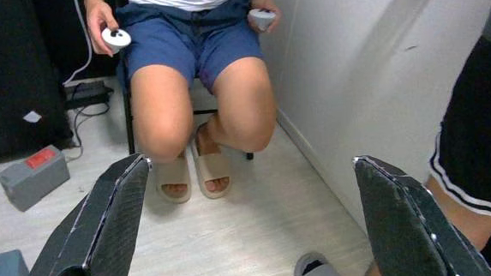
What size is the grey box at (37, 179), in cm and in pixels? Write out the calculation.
Real size ≈ 13.4 cm
Endpoints: (24, 158), (47, 195)
Size in pixels = √((47 - 24)² + (195 - 158)²) = 44 px
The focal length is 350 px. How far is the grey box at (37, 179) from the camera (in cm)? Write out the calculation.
Depth = focal length · real size / size in pixels = 350 · 13.4 / 44 = 106.6 cm
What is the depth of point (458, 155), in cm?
45.2
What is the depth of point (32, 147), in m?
1.125
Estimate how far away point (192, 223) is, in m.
1.047
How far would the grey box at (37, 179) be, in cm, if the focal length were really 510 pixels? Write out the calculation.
Depth = focal length · real size / size in pixels = 510 · 13.4 / 44 = 155.3 cm
